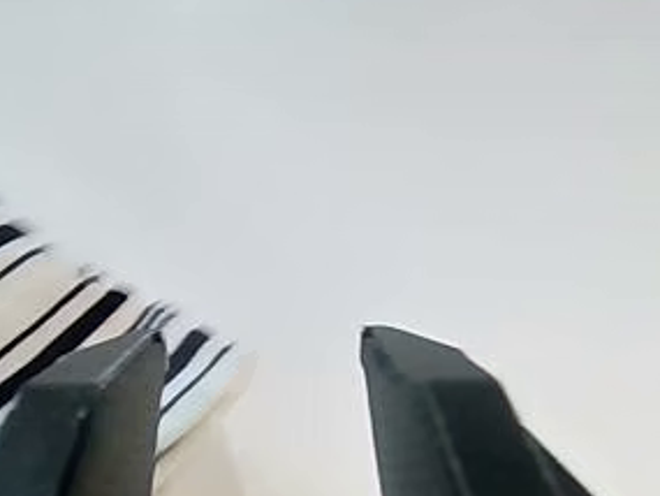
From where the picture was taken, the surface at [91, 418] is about 70 mm away.
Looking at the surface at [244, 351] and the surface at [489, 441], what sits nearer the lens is the surface at [489, 441].
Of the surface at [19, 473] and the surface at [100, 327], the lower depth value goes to the surface at [19, 473].
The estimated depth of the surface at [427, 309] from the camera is 195 mm.
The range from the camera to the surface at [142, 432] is 88 mm.
